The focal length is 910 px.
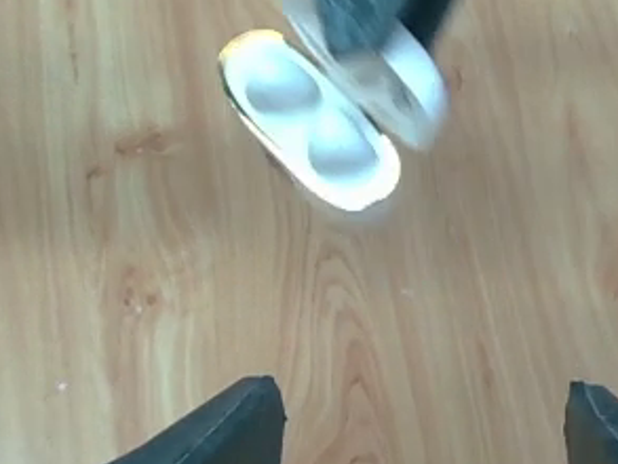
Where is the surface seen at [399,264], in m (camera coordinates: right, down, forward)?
(0.050, 0.018, 0.488)

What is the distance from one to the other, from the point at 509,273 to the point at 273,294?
0.130 m

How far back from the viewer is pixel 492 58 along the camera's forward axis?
566 millimetres

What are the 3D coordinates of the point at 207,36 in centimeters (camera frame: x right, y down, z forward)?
(-5.5, -11.2, 54.9)

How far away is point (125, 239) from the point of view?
1.579ft

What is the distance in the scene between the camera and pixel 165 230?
486mm

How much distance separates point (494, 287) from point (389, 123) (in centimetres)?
29.1

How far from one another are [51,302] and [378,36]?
0.981 ft

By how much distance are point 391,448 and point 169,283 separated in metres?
0.138

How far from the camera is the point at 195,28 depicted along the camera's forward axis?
21.70 inches

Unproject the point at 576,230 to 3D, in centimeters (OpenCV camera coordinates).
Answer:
(15.6, -0.1, 51.1)

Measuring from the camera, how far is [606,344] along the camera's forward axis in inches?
18.77

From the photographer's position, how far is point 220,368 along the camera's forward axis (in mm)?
452

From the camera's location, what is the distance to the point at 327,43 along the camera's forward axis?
0.210m

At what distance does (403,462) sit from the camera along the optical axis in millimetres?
436

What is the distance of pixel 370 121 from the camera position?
0.708 ft

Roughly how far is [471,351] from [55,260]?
0.213 metres

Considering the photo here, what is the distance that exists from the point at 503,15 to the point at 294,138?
40.5 cm
